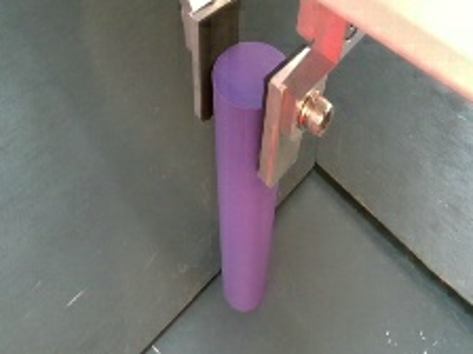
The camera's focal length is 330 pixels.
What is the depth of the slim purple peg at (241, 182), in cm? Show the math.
Real span: about 14.7 cm
Opposite edges: (234, 308), (250, 43)
Apparent span = sqrt((250 - 234)^2 + (308 - 43)^2) = 265 px
Distance = focal length * real span / apparent span = 330 * 14.7 / 265 = 18.3 cm
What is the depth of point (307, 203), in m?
0.29
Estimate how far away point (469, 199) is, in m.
0.23
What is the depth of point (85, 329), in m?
0.21
